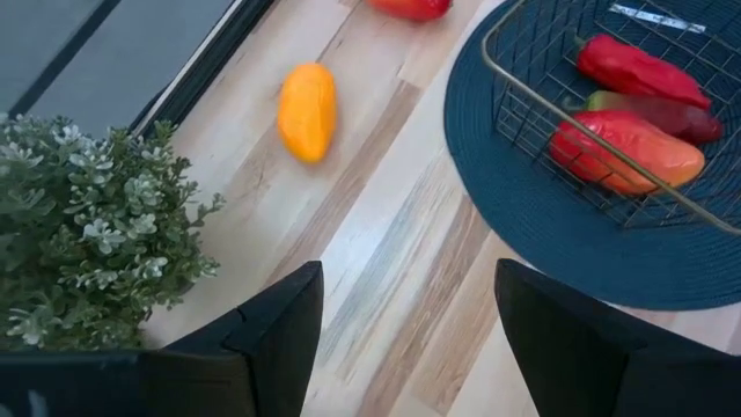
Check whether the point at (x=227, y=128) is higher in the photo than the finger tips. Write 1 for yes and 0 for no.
1

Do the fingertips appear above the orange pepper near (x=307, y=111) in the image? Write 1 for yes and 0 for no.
0

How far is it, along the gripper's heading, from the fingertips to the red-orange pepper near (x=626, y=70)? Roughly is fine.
about 30 centimetres

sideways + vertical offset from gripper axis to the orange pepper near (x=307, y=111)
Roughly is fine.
left: 8 centimetres and up: 2 centimetres

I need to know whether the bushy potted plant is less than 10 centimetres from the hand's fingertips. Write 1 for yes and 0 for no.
0

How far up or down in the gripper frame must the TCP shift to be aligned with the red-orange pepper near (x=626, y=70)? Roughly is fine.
up: 6 centimetres

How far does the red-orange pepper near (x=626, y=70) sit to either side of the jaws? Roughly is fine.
right: 24 centimetres

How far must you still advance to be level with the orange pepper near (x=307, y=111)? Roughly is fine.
about 28 centimetres

